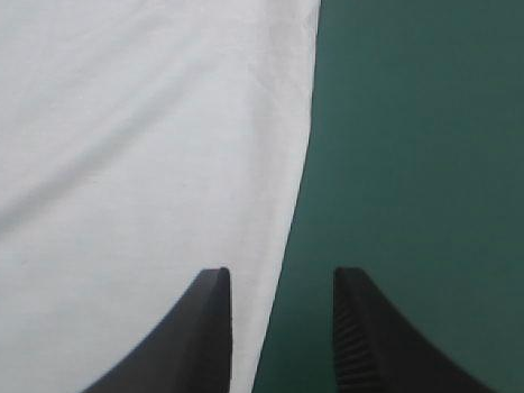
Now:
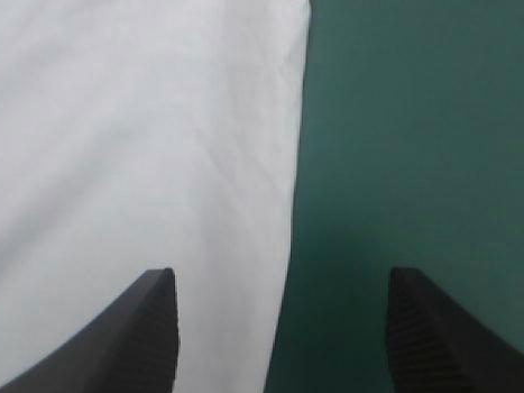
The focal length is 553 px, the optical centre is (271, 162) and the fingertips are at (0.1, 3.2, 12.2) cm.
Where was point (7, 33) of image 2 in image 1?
[127, 11]
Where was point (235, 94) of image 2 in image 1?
[274, 41]
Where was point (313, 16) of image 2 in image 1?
out of view
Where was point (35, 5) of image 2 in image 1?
out of view
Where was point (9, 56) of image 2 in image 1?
[128, 24]
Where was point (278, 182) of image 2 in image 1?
[303, 89]
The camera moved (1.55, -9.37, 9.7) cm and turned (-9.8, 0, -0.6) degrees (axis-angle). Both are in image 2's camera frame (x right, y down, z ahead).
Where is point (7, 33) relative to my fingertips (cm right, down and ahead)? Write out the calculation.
Match in image 1: (127, 11)
Lens distortion: small
With the camera's turn undone = (127, 11) rotated by (9.8, 0, 0.6) degrees = (120, -98)
Parallax in y = -98 - 33 = -131 px
Pixels from centre = -98 - 162 = -260 px
Depth = (focal length * move down - pixels from centre * move ahead) / parallax = (553 * (-9.37) - (-260) * 9.7) / (-131) = (-5181.61 - (-2522)) / (-131) = -2659.61 / (-131) = 20.3 cm
Right of the camera = (x - centre x) * depth / focal length = (7 - 271) * 20.3 / 553 = -9.7 cm
Down from the camera = (y - centre y) * depth / focal length = (33 - 162) * 20.3 / 553 = -4.7 cm
From the fingertips = (right, down, depth) - fingertips = (-9.7, -4.7, 20.3) - (0.1, 3.2, 12.2) = (-9.8, -7.9, 8.1) cm
Would closing now pinch that exact spot? no
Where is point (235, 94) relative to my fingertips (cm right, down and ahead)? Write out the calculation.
Match in image 1: (274, 41)
Lens distortion: small
With the camera's turn undone = (274, 41) rotated by (9.8, 0, 0.6) degrees = (276, -63)
Parallax in y = -63 - 94 = -157 px
Pixels from centre = -63 - 162 = -225 px
Depth = (focal length * move down - pixels from centre * move ahead) / parallax = (553 * (-9.37) - (-225) * 9.7) / (-157) = (-5181.61 - (-2182.5)) / (-157) = -2999.11 / (-157) = 19.1 cm
Right of the camera = (x - centre x) * depth / focal length = (235 - 271) * 19.1 / 553 = -1.2 cm
Down from the camera = (y - centre y) * depth / focal length = (94 - 162) * 19.1 / 553 = -2.3 cm
From the fingertips = (right, down, depth) - fingertips = (-1.2, -2.3, 19.1) - (0.1, 3.2, 12.2) = (-1.3, -5.5, 6.9) cm
Would closing now pinch that exact spot? no
